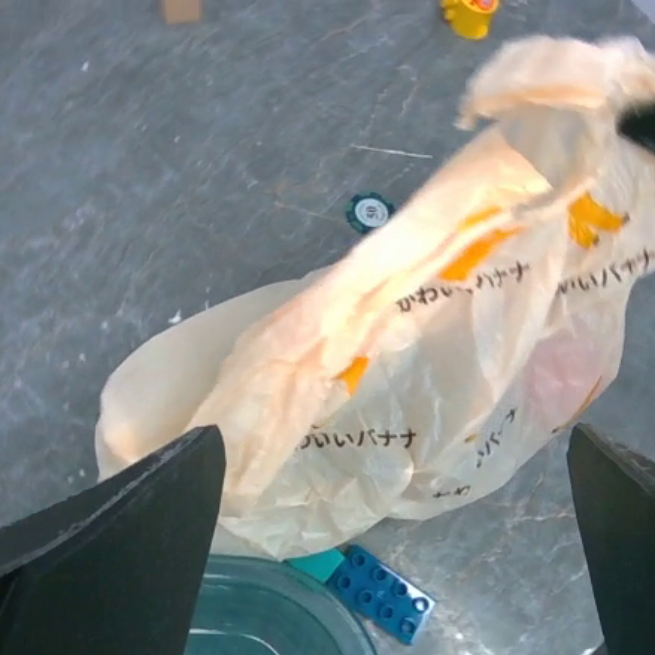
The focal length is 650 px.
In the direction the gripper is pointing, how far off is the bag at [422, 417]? The approach-axis offset between the TCP and the bag is 4.1 inches.
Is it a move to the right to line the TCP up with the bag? yes
